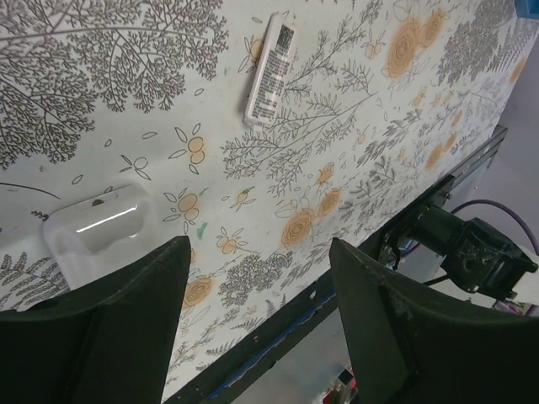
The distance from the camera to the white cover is 18 cm.
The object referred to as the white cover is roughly 6 cm long.
